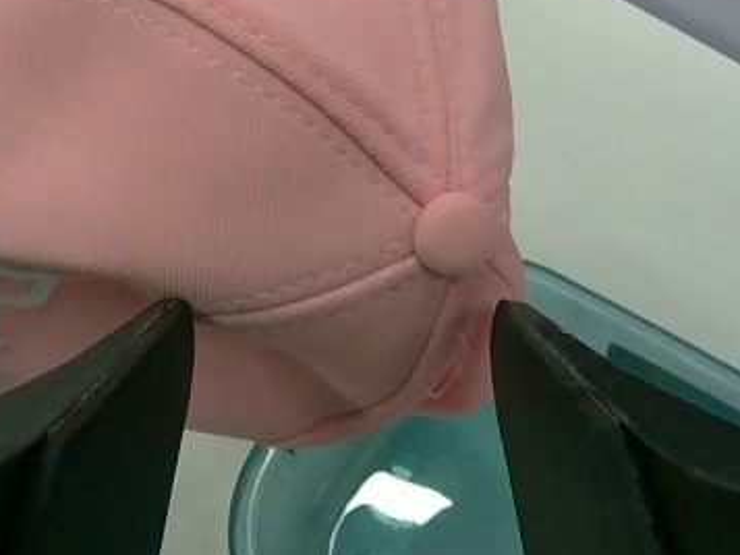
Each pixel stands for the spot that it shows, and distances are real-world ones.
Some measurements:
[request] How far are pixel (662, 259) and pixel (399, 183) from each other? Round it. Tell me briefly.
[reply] From pixel (662, 259) to pixel (399, 183) it is 46 centimeters.
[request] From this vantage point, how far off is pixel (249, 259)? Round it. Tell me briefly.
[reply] From the lens, pixel (249, 259) is about 15 centimeters away.
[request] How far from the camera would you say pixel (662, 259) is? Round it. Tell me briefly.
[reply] Along the camera's viewing axis, pixel (662, 259) is 56 centimeters out.
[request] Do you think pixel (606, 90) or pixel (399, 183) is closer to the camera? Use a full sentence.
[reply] Between pixel (606, 90) and pixel (399, 183), the one more in the foreground is pixel (399, 183).
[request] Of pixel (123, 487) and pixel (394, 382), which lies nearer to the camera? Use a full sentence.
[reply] Of the two, pixel (123, 487) and pixel (394, 382), the one nearest the camera is pixel (123, 487).
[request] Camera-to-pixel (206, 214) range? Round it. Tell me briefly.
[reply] In camera coordinates, pixel (206, 214) has a depth of 15 centimeters.
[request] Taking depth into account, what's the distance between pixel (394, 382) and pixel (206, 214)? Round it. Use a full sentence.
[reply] The actual distance between pixel (394, 382) and pixel (206, 214) is close to 5 centimeters.
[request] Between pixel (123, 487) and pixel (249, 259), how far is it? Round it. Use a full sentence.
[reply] The segment joining pixel (249, 259) and pixel (123, 487) has a length of 5 centimeters.
